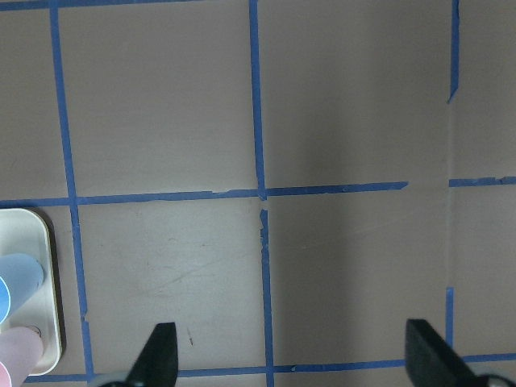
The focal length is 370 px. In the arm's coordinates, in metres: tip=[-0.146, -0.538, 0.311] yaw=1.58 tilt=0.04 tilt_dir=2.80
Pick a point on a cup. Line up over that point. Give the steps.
Cup: pixel (20, 270)
Going straight down, the gripper lands at: (268, 222)
Offset right in the picture ~ -0.291 m
Offset up in the picture ~ -0.042 m
Picture right, in the arm's axes = (cos(yaw), sin(yaw)) = (cos(1.58), sin(1.58)) = (-0.009, 1.000)
Picture up, in the arm's axes = (-sin(yaw), cos(yaw)) = (-1.000, -0.009)
Move = offset right * picture right + offset up * picture up = -0.291 * (-0.009, 1.000) + (-0.042) * (-1.000, -0.009) = (0.045, -0.291) m
Target = tip + move = (-0.146, -0.538) + (0.045, -0.291) = (-0.101, -0.829) m
Length of the move = sqrt(0.045**2 + (-0.291)**2) = 0.294 m
Lined up to begin with (within 0.02 m)? 0.294 >= 0.02, so no
